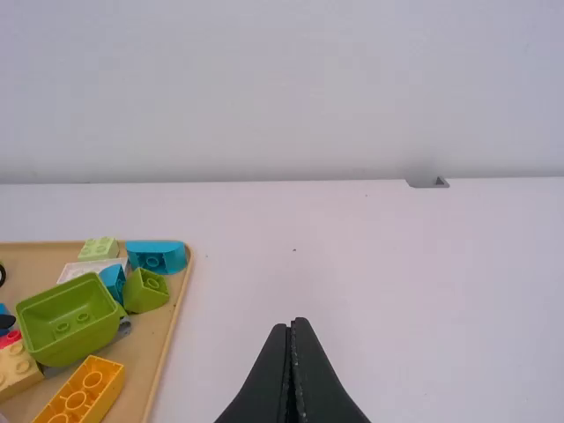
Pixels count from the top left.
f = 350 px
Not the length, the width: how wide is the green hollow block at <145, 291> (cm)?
Approx. 4.2 centimeters
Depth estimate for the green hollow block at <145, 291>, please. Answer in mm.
Approx. 324 millimeters
